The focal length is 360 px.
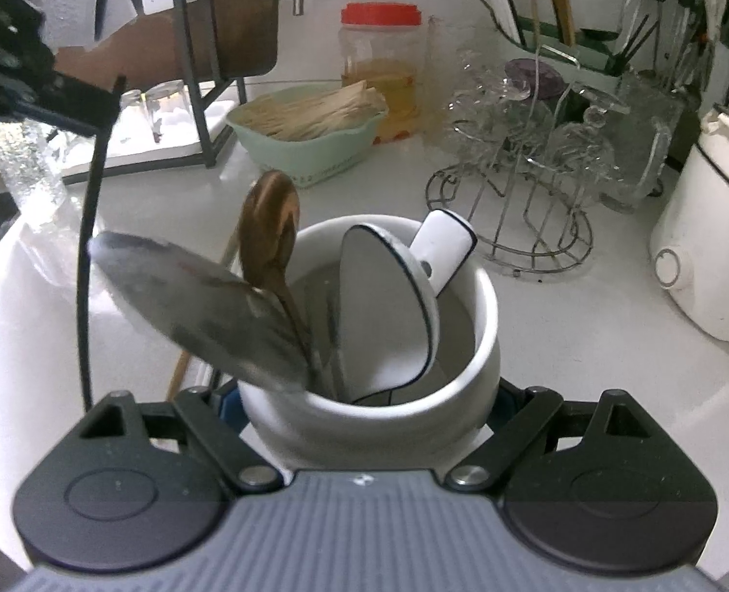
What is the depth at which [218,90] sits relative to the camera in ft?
1.128

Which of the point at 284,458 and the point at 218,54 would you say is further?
the point at 218,54

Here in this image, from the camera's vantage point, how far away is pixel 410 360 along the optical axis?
3.45 inches

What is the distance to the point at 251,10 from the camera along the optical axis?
30.0 centimetres

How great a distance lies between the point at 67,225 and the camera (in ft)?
0.990

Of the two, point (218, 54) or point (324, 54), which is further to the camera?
point (324, 54)

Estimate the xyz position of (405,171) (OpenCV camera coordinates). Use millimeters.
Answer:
(43, -130, 356)

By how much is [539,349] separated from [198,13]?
0.476 m

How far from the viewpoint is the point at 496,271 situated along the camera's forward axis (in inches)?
10.64

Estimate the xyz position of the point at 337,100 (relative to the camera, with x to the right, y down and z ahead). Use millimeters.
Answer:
(-24, -174, 286)

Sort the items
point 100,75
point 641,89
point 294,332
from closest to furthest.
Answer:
point 294,332 → point 641,89 → point 100,75

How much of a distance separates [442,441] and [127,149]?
1.625 ft

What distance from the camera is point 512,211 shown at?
12.44 inches

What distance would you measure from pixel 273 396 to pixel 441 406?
0.037 m

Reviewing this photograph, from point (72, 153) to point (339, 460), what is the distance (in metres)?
0.558

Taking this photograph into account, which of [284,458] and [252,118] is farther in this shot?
[252,118]

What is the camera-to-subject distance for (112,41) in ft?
0.948

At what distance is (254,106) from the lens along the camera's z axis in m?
0.334

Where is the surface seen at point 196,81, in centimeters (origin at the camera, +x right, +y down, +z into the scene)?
(-17.0, -21.4, 28.5)

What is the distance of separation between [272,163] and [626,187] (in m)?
0.354

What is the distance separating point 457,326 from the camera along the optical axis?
0.107 metres

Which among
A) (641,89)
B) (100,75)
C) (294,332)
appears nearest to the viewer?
(294,332)

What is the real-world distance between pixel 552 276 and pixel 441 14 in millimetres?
353
